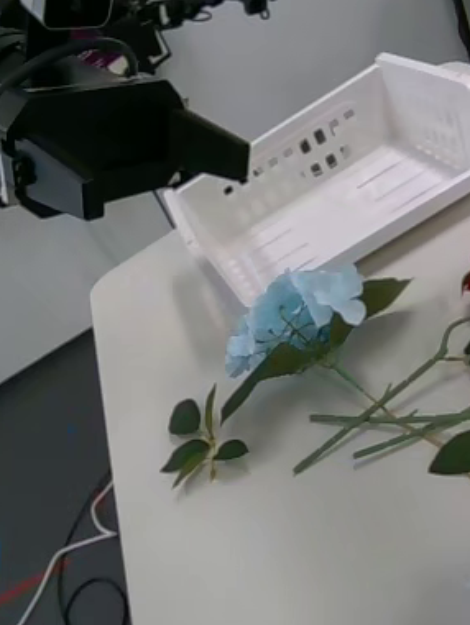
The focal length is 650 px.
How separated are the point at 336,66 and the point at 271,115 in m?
0.308

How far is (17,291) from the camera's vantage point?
104.09 inches

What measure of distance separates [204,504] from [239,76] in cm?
220.2

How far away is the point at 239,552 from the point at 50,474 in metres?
1.790

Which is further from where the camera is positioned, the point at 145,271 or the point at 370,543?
the point at 145,271

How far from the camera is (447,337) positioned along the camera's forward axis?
61.3 cm

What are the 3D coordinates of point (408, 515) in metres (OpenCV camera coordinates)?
(0.133, 0.157, 0.482)

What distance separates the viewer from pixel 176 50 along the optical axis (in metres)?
2.416

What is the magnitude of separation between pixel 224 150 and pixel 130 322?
62.0 cm

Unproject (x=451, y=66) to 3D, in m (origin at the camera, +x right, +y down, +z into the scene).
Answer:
(0.355, -0.403, 1.100)

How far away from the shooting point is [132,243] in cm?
268.6

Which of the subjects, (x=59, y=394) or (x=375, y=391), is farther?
(x=59, y=394)

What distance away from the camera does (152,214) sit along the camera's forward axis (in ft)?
8.704

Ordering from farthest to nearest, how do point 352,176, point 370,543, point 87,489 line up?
point 87,489 → point 352,176 → point 370,543

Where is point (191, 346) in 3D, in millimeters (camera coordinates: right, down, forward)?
(-55, 45, 829)

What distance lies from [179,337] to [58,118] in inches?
21.26

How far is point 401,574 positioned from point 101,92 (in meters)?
0.369

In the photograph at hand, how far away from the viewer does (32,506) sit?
6.840ft

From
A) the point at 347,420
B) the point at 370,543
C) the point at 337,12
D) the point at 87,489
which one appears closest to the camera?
the point at 370,543

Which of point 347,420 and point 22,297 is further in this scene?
point 22,297

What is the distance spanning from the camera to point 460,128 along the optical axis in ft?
2.569

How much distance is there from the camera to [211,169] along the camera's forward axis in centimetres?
38.3

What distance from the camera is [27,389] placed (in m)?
2.713
